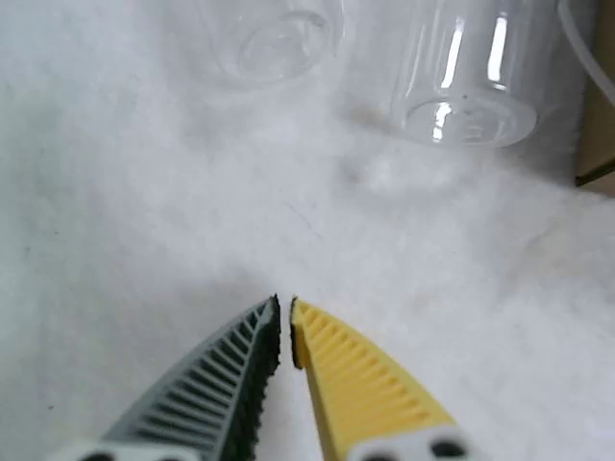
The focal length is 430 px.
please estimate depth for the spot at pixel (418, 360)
roughly 5.7 in
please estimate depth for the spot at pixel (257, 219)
roughly 6.2 in
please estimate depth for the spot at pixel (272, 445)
roughly 5.6 in
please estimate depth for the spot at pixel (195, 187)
roughly 6.4 in
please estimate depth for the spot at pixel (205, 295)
roughly 6.1 in
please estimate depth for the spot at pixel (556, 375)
roughly 5.6 in
